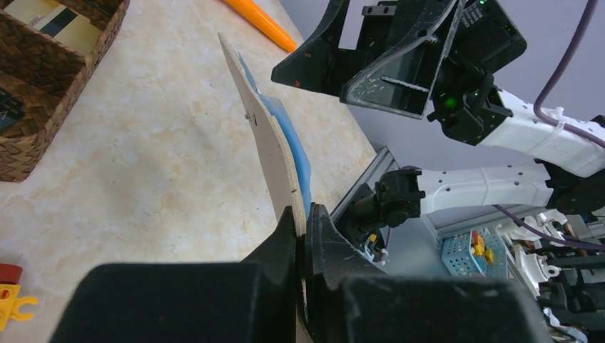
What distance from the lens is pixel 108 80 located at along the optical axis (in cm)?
38.0

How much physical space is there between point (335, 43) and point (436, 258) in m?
0.708

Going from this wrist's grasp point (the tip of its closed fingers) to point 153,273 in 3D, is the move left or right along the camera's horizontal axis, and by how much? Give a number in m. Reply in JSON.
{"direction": "left", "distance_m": 0.018}

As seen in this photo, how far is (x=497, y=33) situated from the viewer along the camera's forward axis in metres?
0.295

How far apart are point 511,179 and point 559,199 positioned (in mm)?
69

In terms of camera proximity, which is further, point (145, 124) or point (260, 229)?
point (260, 229)

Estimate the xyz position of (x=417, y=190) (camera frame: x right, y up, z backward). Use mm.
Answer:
(186, -32, -522)

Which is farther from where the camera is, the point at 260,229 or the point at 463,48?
the point at 260,229

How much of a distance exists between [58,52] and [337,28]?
0.266m

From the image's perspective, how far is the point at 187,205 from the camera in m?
0.392

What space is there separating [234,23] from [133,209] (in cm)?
42.8

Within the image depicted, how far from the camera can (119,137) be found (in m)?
0.364

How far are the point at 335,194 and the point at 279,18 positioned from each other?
449 mm

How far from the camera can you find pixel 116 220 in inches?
12.90

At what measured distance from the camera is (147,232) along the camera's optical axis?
1.131ft

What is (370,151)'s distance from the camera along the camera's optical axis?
805 millimetres

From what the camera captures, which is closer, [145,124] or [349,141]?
[145,124]

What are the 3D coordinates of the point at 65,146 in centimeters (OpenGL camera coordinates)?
(-25.4, 2.7, -32.0)

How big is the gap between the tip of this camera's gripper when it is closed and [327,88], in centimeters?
21.2

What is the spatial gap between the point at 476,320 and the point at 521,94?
2.608ft

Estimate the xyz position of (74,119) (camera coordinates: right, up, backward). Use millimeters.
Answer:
(-257, 57, -336)

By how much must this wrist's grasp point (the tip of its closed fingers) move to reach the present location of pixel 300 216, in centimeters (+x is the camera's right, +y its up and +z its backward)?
(-0.3, 0.2, 2.9)

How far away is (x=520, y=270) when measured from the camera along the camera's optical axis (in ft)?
3.960

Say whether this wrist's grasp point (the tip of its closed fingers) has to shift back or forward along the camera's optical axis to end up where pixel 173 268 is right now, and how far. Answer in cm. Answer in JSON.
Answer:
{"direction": "back", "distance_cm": 11.5}

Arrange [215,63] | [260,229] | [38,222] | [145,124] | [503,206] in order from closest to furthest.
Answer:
[38,222] < [145,124] < [260,229] < [215,63] < [503,206]

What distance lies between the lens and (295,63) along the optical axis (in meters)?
0.291

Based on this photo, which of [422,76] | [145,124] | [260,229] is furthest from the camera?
[260,229]
